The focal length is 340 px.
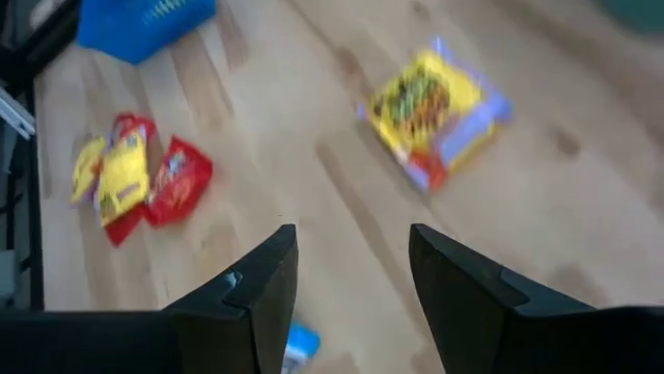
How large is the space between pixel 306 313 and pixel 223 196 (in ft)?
0.396

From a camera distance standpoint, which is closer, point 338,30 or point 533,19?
point 533,19

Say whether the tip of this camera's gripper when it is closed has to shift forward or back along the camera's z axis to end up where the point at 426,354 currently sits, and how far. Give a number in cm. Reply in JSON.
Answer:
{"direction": "forward", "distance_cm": 7.6}

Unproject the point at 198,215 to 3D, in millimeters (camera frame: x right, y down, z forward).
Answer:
(-113, 26, 287)

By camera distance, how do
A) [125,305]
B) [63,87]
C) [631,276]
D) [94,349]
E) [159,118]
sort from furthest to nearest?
[63,87] → [159,118] → [125,305] → [631,276] → [94,349]

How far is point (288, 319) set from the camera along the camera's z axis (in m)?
0.088

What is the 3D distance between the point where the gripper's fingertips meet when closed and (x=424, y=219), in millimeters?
110

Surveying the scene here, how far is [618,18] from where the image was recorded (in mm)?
194

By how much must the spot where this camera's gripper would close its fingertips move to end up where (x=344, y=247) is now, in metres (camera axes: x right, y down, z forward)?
(-0.001, 0.023, 0.115)

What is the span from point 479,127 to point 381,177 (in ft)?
0.224

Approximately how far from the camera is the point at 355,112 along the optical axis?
25.3cm

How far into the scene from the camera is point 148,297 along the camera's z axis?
0.926 feet

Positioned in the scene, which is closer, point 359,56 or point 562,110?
point 562,110

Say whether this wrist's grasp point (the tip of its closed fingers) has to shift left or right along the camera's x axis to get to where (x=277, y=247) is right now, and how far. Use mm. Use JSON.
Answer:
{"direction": "left", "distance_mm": 24}

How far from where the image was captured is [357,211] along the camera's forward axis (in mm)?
228

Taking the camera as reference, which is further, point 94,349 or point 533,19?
point 533,19

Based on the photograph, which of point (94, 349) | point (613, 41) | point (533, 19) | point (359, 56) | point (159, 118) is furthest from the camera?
point (159, 118)

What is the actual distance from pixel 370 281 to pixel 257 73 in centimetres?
21.1

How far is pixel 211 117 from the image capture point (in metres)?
0.317

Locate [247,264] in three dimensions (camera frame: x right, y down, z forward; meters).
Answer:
(-0.019, 0.018, 0.075)

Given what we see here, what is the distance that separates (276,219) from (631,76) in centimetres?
23.4

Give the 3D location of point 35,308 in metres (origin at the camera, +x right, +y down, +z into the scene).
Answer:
(-0.301, 0.125, 0.340)

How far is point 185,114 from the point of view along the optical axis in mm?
335

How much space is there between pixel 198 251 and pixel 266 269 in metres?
0.227

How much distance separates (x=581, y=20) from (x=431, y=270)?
0.210 meters

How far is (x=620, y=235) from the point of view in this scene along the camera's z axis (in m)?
0.166

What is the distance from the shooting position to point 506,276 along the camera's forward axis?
7.2 centimetres
